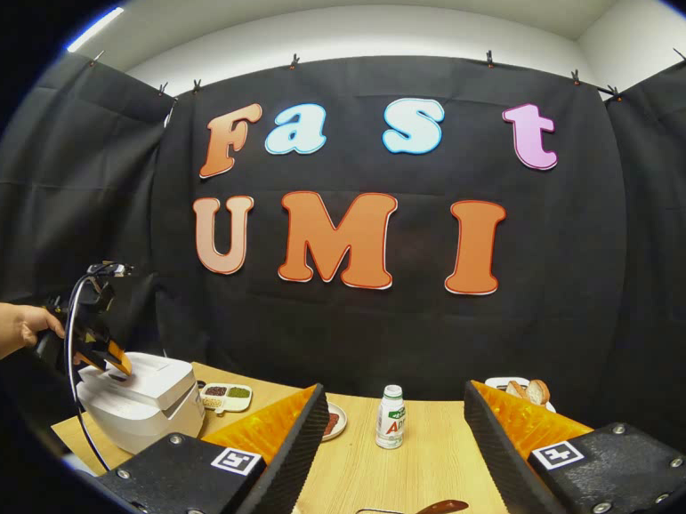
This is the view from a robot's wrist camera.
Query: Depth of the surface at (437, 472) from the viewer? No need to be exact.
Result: Close to 0.38 m.
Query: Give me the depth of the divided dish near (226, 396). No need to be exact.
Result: About 0.69 m from the camera.
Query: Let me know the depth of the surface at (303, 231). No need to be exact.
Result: Depth: 0.86 m.
